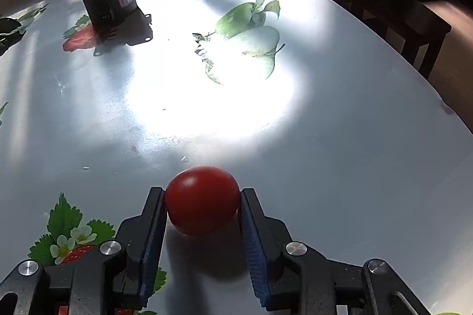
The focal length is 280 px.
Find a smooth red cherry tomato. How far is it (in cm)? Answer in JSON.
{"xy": [202, 197], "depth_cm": 10.5}
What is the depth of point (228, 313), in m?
0.097
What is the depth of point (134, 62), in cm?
22.1
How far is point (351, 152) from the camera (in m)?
0.123
